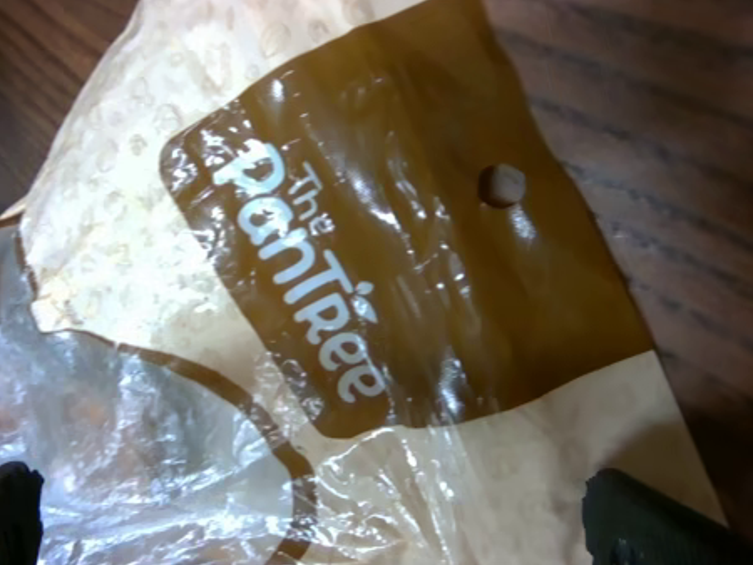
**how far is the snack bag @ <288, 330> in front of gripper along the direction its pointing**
about 0.016 m

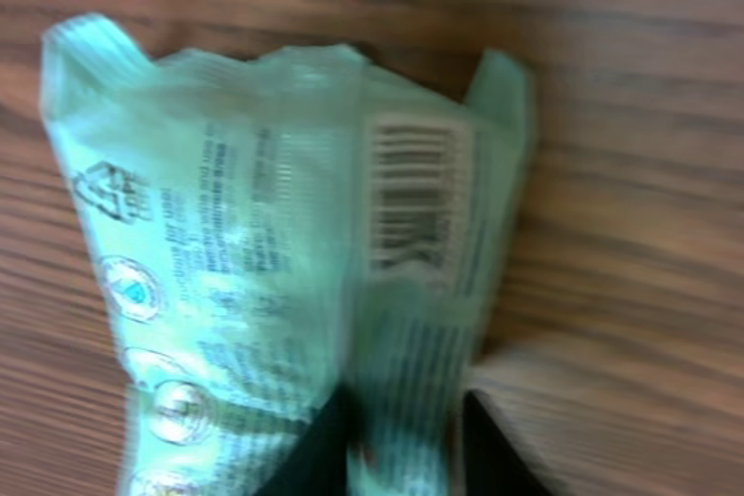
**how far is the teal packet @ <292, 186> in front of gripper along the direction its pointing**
about 0.012 m

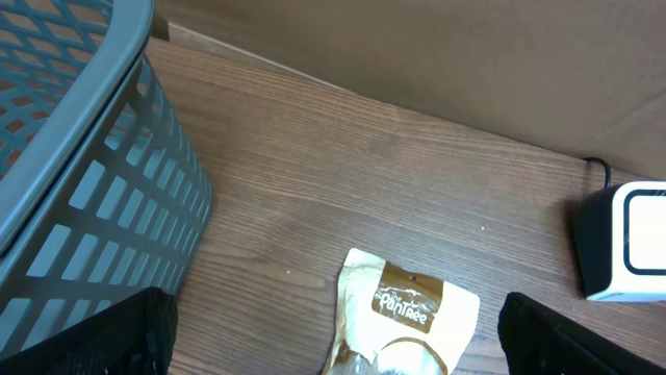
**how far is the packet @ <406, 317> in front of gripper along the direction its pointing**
about 0.192 m

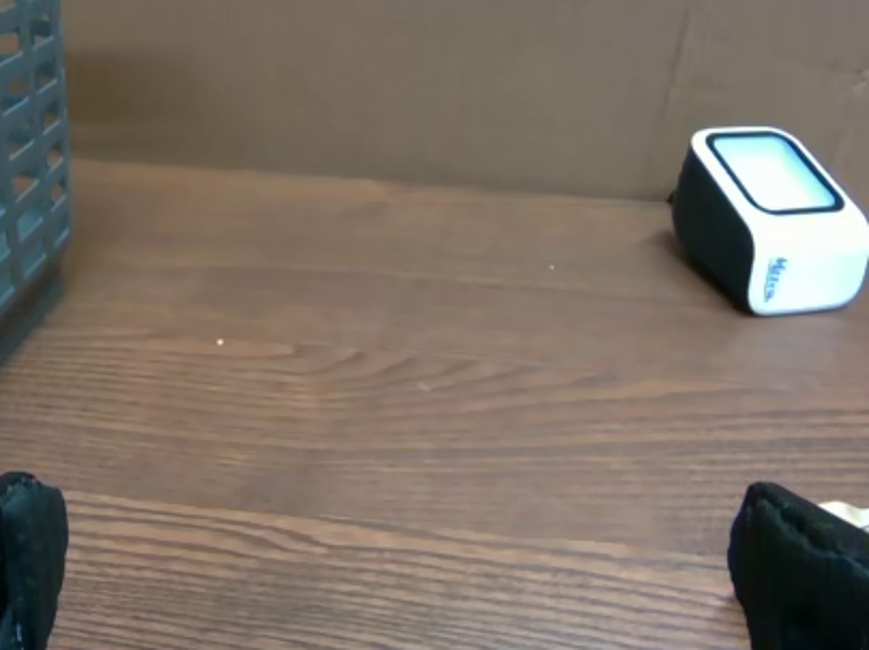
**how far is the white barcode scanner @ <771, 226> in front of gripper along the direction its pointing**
about 0.330 m

